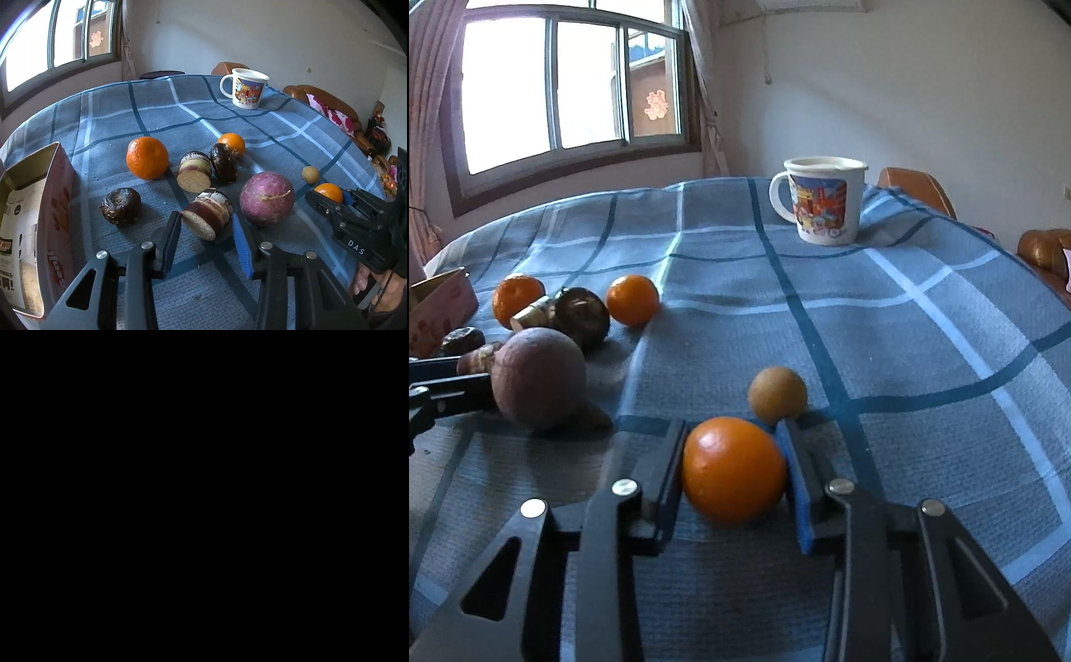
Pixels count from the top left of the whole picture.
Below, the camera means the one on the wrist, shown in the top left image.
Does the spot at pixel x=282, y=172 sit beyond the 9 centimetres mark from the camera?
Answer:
yes
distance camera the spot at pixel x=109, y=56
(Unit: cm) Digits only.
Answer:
128.1
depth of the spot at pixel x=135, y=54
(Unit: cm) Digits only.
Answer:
172.9
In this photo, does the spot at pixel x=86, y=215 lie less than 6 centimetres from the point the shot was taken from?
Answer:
no
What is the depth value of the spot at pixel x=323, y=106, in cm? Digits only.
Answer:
161.4
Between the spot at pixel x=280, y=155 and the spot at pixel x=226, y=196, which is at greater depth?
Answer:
spot at pixel x=280, y=155
